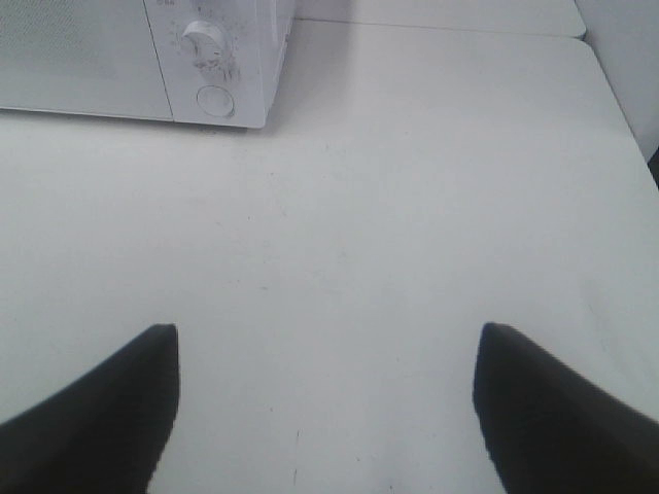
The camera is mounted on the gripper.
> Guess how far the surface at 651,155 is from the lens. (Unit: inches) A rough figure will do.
Approx. 22 in.
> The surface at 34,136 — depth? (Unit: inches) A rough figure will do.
Approx. 21 in.
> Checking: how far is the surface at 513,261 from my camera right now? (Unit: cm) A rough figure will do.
Approx. 45 cm.
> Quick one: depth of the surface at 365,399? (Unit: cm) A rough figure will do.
Approx. 36 cm.
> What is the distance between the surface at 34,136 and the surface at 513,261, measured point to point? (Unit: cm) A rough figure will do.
Approx. 48 cm.
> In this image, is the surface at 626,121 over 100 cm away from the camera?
No.
